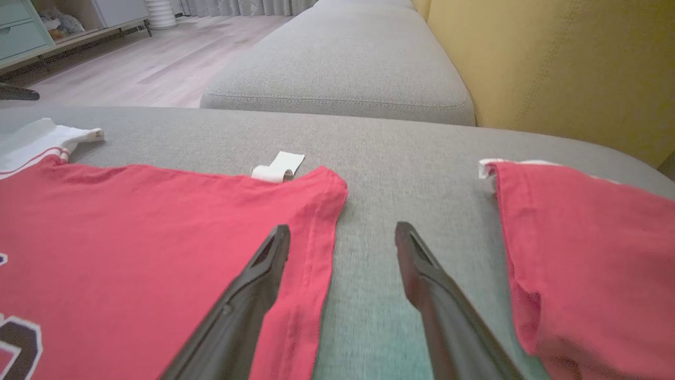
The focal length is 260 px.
From the camera's viewpoint, the closer of point x=177, y=74 and point x=161, y=189 is point x=161, y=189.
Point x=189, y=286 has a depth from the camera of 6 in.
The actual distance between point x=119, y=199 and point x=87, y=77 is close to 86 in.
Between point x=437, y=204 and point x=87, y=77, the greater distance from the camera belongs to point x=87, y=77.
In this image, the depth of point x=317, y=117 is roughly 13 in.
As the crow flies, point x=189, y=286 to point x=161, y=189 is 4 in.
